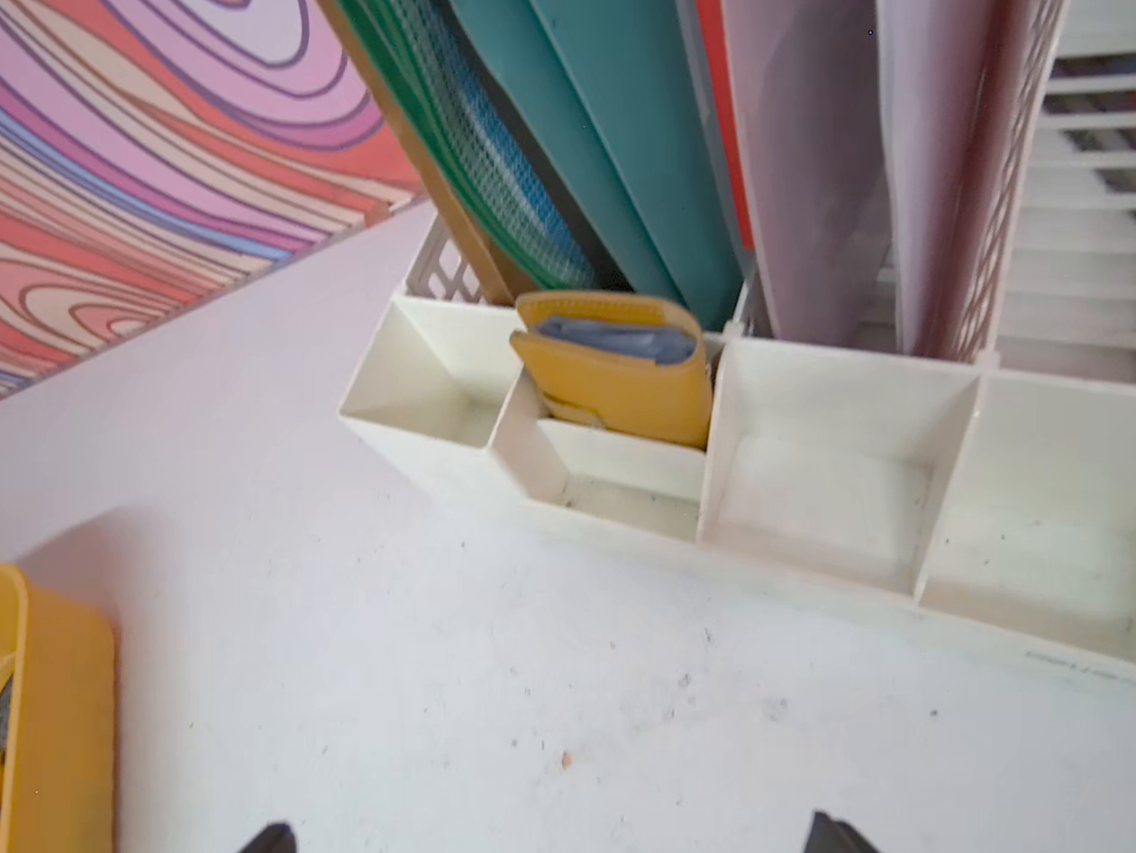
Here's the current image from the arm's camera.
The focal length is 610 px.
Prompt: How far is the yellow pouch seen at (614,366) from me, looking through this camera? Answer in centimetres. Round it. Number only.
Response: 21

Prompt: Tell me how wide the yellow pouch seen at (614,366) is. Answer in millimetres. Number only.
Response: 74

